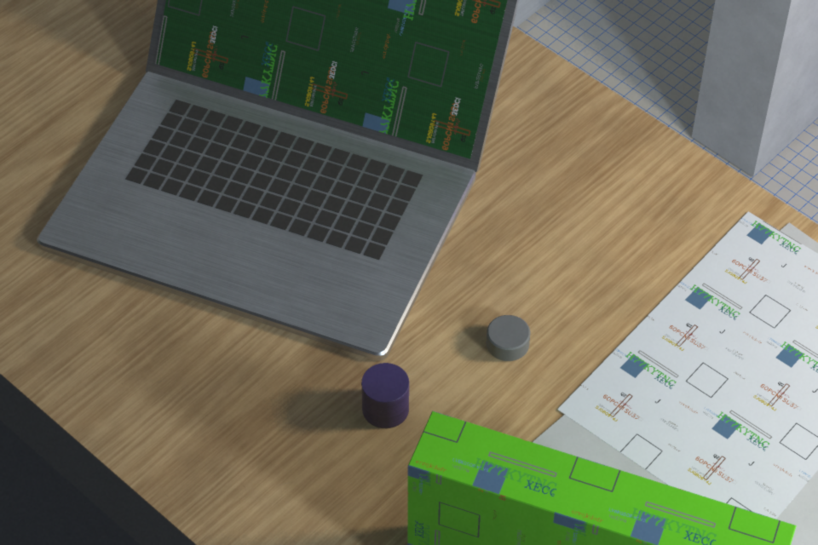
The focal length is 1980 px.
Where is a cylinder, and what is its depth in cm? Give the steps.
Position in the image: (385, 395)
Edges: (385, 363), (385, 427)
Span in pixels = 427 − 363 = 64 px
Real span ≈ 5.7 cm
Distance from the camera = focal length × real span / span in pixels = 1980 × 5.7 / 64 = 176.3 cm
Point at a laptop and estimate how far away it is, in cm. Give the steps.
Position in the image: (293, 158)
Edges: (141, 79), (471, 188)
Span in pixels = √((471 − 141)² + (188 − 79)²) = 348 px
Real span ≈ 35.6 cm
Distance from the camera = focal length × real span / span in pixels = 1980 × 35.6 / 348 = 202.6 cm
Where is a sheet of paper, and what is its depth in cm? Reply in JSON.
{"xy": [721, 376], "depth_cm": 177.5}
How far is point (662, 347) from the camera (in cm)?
179.5
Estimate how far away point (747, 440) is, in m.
1.734
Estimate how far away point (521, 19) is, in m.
2.930
